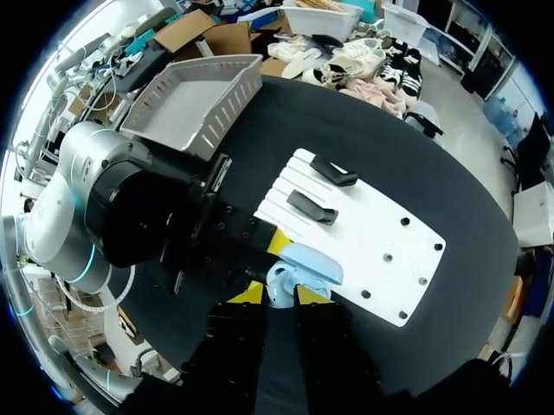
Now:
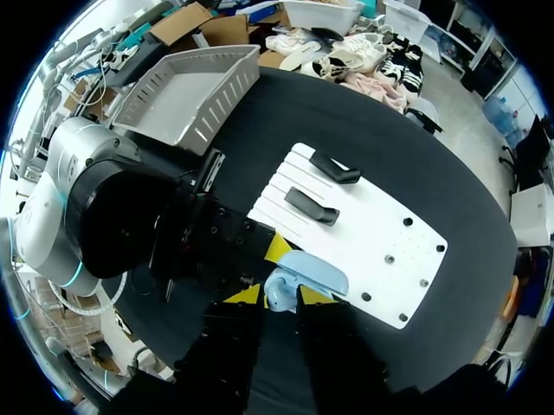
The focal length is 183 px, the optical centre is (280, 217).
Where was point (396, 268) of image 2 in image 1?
[395, 266]
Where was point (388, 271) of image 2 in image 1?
[386, 269]
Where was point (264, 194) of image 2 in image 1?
[268, 197]
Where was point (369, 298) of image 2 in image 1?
[368, 296]
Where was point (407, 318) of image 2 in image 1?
[407, 316]
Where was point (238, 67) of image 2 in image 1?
[242, 77]
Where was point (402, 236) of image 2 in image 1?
[400, 235]
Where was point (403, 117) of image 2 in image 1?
[402, 121]
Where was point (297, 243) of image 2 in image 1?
[298, 241]
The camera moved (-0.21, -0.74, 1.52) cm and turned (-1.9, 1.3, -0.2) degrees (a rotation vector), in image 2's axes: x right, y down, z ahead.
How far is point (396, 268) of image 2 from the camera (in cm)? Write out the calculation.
Match in image 1: (395, 266)
Lens distortion: too large to triangulate
Depth by eye ≈ 21.4 cm
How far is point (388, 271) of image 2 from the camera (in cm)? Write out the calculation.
Match in image 1: (386, 269)
Lens distortion: too large to triangulate
Depth by eye ≈ 21.6 cm
